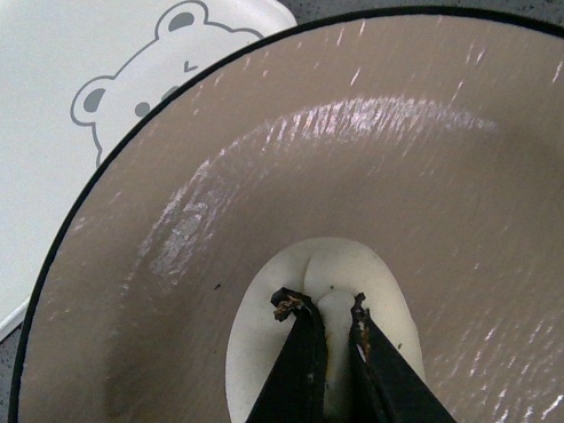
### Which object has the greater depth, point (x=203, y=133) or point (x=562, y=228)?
point (x=203, y=133)

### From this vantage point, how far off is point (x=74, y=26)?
roughly 0.318 m

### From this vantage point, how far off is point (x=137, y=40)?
roughly 0.285 m

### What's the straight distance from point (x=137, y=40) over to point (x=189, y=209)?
roughly 0.161 m

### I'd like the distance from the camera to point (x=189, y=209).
roughly 0.176 m

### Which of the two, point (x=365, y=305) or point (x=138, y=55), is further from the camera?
point (x=138, y=55)

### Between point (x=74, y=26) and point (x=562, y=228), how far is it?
roughly 0.321 m

